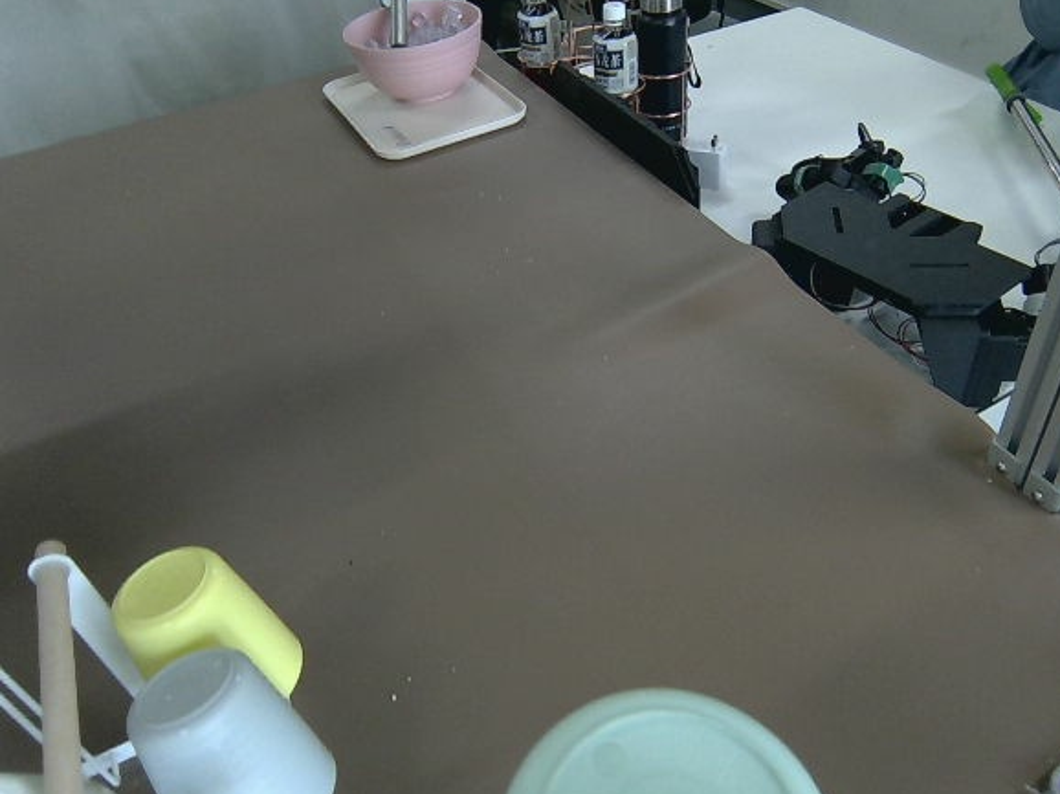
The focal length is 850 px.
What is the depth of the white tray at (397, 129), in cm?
123.2
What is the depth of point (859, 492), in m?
0.638
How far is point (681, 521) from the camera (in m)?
0.633
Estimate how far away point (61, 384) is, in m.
0.822
